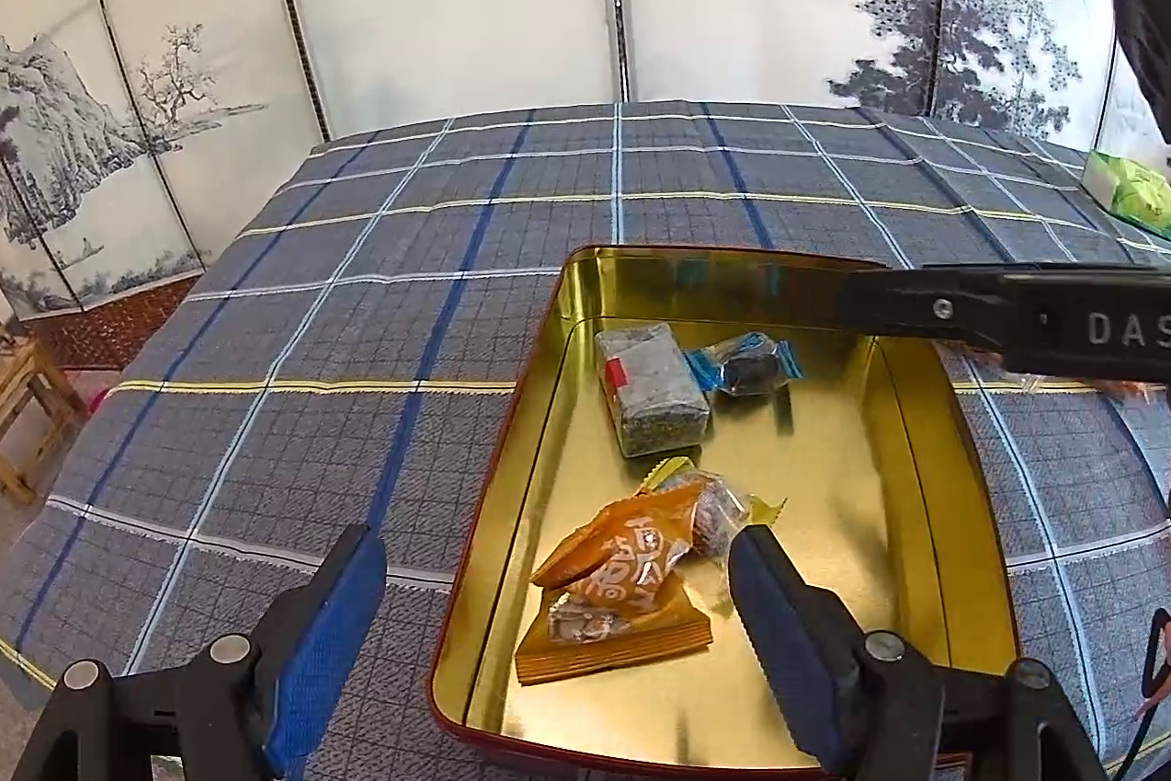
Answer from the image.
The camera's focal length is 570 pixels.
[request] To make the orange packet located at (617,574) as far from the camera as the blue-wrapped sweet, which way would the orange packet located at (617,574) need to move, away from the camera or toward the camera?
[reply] away from the camera
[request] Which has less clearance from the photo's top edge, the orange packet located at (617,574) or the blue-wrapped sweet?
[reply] the blue-wrapped sweet
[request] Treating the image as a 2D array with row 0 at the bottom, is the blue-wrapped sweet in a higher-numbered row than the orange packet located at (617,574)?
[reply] yes
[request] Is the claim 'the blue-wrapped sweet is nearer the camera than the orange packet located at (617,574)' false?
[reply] yes
